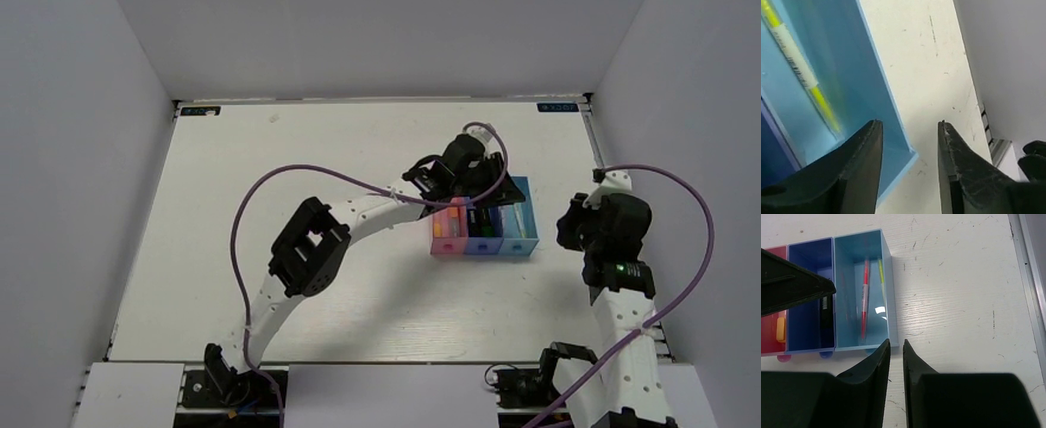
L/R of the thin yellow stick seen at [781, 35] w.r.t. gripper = left
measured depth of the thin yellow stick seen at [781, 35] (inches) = 8.8
